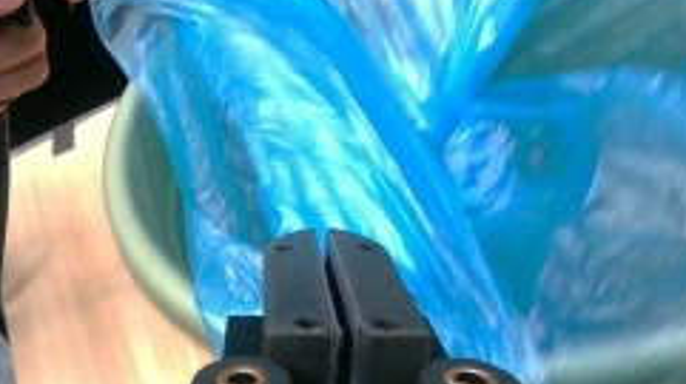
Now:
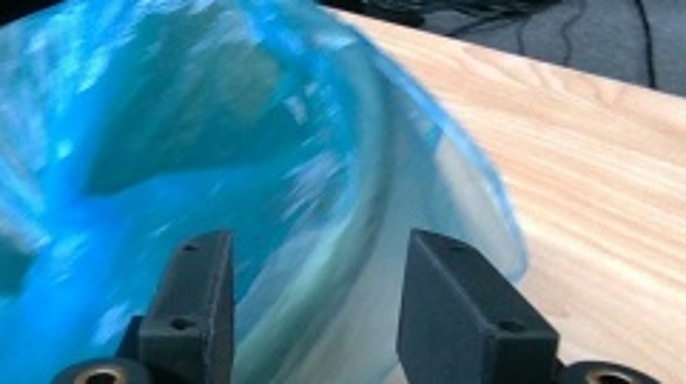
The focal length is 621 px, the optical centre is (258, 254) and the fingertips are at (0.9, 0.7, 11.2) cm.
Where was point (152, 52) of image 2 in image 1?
out of view
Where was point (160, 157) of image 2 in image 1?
[573, 67]
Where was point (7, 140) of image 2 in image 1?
[406, 16]
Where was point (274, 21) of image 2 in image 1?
out of view
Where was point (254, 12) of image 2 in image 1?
out of view
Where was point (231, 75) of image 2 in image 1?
out of view
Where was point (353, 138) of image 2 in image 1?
out of view
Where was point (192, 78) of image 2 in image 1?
out of view
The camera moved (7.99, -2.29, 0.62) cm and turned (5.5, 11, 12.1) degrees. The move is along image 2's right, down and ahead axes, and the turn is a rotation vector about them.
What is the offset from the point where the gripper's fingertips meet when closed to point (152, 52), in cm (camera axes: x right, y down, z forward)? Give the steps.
Same point in image 1: out of view, so can't triangulate
Estimated depth ≈ 19.4 cm
Right of the camera = (x − centre x) × depth ÷ focal length = (152 − 258) × 19.4 ÷ 621 = -3.3 cm
Down from the camera = (y − centre y) × depth ÷ focal length = (52 − 254) × 19.4 ÷ 621 = -6.3 cm
Offset = (right, down, depth) − fingertips = (-3.3, -6.3, 19.4) − (0.9, 0.7, 11.2) = (-4.2, -7.0, 8.2) cm
Is that point where the fingertips would close? no
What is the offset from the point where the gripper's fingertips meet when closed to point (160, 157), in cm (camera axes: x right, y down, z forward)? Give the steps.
Same point in image 1: (573, 67)
Lens distortion: small
Without the rotation = (573, 67) rotated by (-5.5, -11, -12.1) degrees = (395, 96)
Shift in x = 395 − 160 = 235 px
Pixels from centre = 395 − 258 = 137 px
Depth = (focal length × move right − pixels from centre × move ahead) ÷ shift = (621 × 7.99 − 137 × 0.62) ÷ 235 = (4961.79 − 84.94) ÷ 235 = 4876.85 ÷ 235 = 20.8 cm
Right of the camera = (x − centre x) × depth ÷ focal length = (160 − 258) × 20.8 ÷ 621 = -3.3 cm
Down from the camera = (y − centre y) × depth ÷ focal length = (157 − 254) × 20.8 ÷ 621 = -3.2 cm
Offset = (right, down, depth) − fingertips = (-3.3, -3.2, 20.8) − (0.9, 0.7, 11.2) = (-4.2, -3.9, 9.6) cm
Is that point where the fingertips would close? no
